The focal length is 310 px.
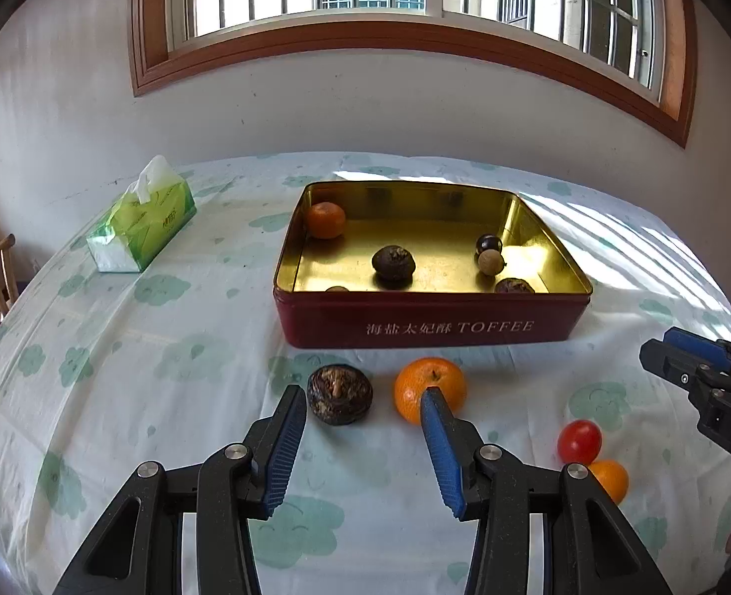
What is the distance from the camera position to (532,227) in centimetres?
28.1

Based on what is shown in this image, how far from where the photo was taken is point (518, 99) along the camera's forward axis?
1.680 ft

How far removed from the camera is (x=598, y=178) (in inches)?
22.94

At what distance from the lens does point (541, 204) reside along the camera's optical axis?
0.411 meters

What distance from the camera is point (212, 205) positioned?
1.265 ft

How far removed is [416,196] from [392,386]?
0.214 meters

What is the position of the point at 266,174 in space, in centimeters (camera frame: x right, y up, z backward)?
(-16.3, 20.8, -46.4)

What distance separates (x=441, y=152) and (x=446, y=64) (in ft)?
0.690

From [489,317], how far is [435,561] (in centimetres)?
15.3

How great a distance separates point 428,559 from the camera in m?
0.109

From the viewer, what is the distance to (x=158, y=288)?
0.843ft

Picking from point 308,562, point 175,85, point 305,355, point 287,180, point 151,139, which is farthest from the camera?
point 151,139

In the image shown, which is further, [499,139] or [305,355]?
[499,139]

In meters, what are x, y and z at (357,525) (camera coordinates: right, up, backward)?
(-0.004, -0.116, -0.125)

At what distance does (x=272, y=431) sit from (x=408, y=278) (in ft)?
0.663

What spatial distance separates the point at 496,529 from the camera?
0.046m

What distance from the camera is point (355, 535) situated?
0.121 meters

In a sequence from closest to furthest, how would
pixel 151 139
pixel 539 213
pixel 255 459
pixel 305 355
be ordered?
pixel 255 459 → pixel 305 355 → pixel 539 213 → pixel 151 139

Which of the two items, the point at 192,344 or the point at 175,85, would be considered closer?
the point at 192,344

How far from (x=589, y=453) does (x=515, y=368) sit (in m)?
0.086

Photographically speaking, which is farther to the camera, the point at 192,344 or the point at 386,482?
the point at 192,344

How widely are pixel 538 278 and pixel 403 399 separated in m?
0.207

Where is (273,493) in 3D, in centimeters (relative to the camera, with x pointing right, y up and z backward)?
(-2.4, -5.1, -6.6)
